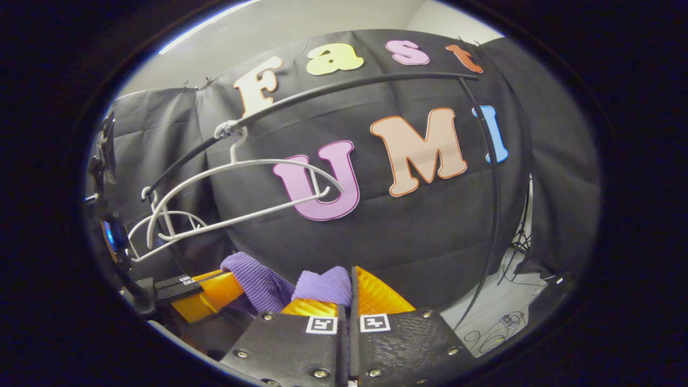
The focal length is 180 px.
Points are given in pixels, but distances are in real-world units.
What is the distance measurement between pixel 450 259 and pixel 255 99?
1.16 m

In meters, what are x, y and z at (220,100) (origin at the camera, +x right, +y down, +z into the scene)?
(-0.567, -0.497, 0.488)

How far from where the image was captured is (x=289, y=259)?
64.5 cm

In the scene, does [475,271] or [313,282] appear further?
[475,271]

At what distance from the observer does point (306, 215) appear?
0.62 metres

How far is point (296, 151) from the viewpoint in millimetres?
569

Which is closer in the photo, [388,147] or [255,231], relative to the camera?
[388,147]

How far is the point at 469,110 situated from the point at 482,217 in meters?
0.52

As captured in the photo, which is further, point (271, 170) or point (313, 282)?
point (271, 170)

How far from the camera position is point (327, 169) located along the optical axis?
1.897 ft

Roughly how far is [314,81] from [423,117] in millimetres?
441

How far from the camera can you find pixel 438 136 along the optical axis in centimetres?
50.6

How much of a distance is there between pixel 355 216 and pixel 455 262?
0.54 meters

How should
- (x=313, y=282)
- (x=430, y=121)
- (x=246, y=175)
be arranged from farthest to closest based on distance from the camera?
1. (x=246, y=175)
2. (x=430, y=121)
3. (x=313, y=282)

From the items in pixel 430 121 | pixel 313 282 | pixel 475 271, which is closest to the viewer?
pixel 313 282

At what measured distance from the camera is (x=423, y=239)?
23.91 inches

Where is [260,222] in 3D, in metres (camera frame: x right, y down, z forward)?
(-0.329, 0.107, 0.602)

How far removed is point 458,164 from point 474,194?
163 millimetres

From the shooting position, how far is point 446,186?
1.830 ft

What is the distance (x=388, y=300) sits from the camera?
8.5 centimetres

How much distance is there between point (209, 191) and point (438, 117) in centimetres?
91.6

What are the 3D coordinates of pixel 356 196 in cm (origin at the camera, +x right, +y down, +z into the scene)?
(3.5, -0.6, 59.0)

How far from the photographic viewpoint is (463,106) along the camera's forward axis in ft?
1.56
